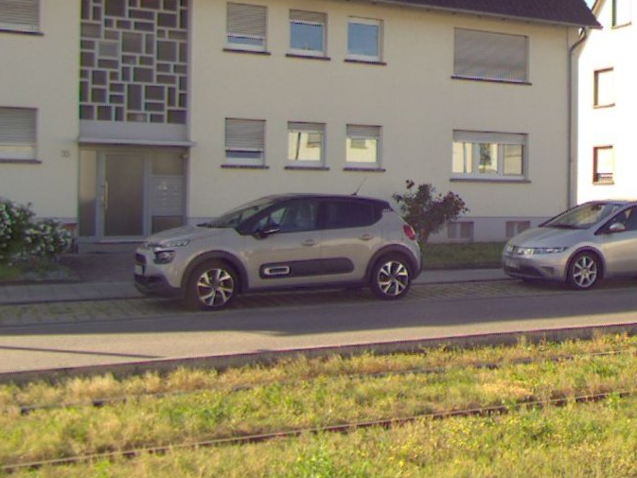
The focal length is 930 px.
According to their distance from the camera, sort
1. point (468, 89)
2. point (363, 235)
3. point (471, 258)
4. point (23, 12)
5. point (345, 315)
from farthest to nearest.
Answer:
point (468, 89), point (23, 12), point (471, 258), point (363, 235), point (345, 315)

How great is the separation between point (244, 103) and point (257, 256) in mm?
10506

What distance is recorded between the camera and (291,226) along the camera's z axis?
13107 mm

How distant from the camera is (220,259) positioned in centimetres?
1292

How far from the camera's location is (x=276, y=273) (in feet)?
42.9

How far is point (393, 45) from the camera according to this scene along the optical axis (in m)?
24.0

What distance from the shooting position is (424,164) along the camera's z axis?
24.5m

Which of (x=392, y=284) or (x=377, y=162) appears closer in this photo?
(x=392, y=284)

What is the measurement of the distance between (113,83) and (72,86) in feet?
3.09

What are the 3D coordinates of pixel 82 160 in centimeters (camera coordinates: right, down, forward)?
(-507, -172, 2214)

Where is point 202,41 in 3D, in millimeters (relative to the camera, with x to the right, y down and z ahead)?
(-2624, -4431, 22459)

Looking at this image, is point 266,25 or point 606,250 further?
point 266,25

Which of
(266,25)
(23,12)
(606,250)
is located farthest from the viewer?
(266,25)

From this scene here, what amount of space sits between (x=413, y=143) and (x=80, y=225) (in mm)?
8145

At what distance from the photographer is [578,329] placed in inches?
364

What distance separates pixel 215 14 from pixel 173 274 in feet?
37.0

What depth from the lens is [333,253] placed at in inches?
525

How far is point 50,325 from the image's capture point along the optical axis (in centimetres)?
1063

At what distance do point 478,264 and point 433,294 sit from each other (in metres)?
4.07

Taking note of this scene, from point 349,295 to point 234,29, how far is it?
42.4 feet

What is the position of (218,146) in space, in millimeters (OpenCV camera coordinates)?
(-2252, -2108, 22730)

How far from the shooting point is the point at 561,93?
2574 cm

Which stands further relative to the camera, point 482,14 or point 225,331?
point 482,14
